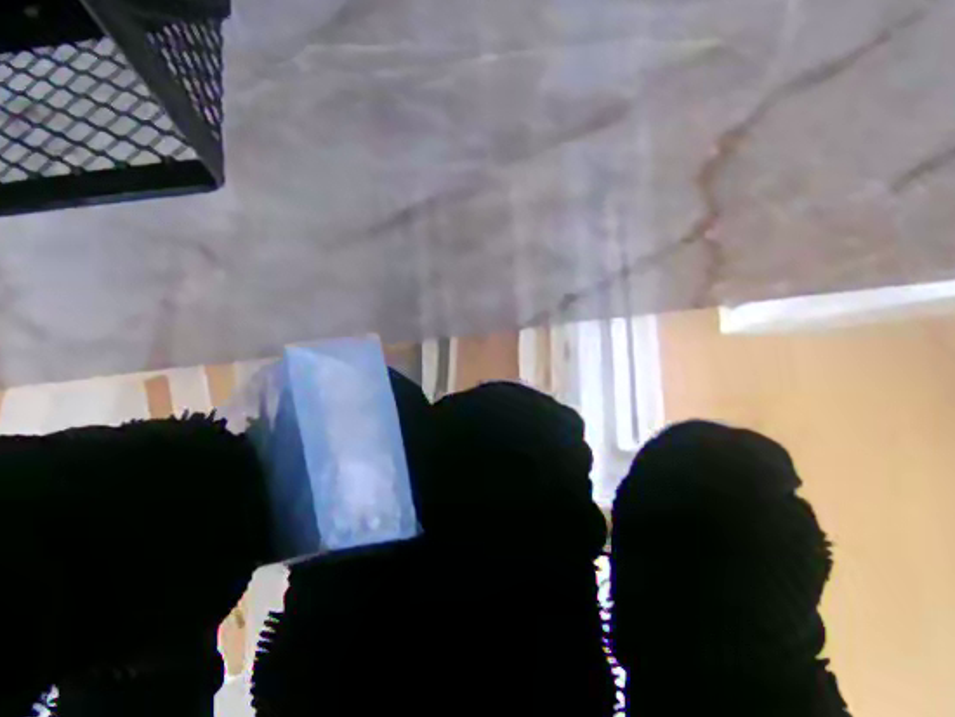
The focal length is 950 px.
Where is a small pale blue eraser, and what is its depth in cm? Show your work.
Location: (316, 407)
Opposite edges: (260, 460), (400, 431)
Apparent size = sqrt((400 - 260)^2 + (460 - 431)^2) = 143 px
True size: about 1.4 cm
Distance = focal length * true size / apparent size = 950 * 1.4 / 143 = 9.3 cm
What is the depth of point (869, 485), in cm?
31.4
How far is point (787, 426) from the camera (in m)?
0.328
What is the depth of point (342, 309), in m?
0.341
